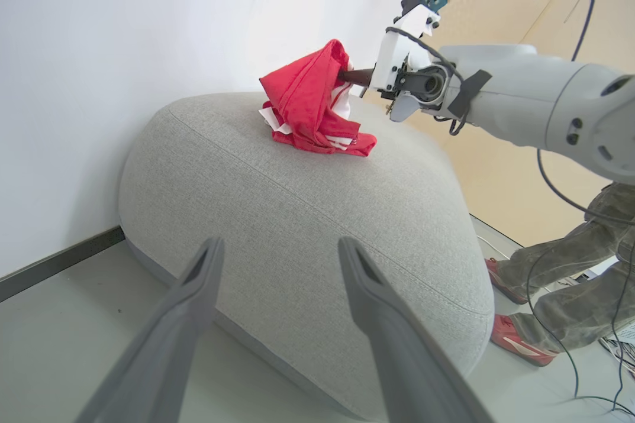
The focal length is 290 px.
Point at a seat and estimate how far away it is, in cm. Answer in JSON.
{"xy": [287, 195], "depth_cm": 36.0}
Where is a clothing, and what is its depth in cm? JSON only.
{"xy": [310, 100], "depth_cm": 36.8}
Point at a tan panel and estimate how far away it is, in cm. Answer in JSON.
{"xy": [506, 177], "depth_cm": 160.5}
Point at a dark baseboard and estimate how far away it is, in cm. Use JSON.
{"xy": [15, 284], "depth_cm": 43.4}
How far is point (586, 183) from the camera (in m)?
1.39
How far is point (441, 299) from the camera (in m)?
0.33
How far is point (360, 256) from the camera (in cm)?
9.7
